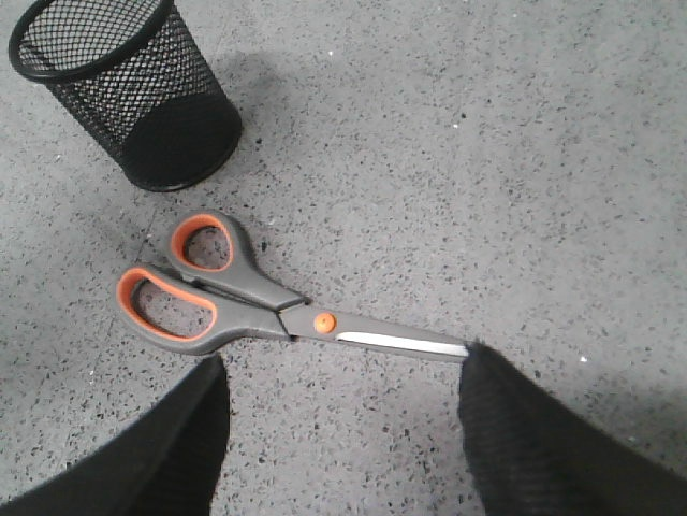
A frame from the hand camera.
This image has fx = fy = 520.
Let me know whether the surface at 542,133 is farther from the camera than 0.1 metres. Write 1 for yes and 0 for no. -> 1
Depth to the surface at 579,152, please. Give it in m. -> 0.271 metres
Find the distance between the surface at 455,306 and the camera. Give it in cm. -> 24.4 centimetres
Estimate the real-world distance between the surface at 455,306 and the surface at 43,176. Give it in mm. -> 293 millimetres
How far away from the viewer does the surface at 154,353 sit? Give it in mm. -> 269 millimetres
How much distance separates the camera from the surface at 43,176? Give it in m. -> 0.361 metres
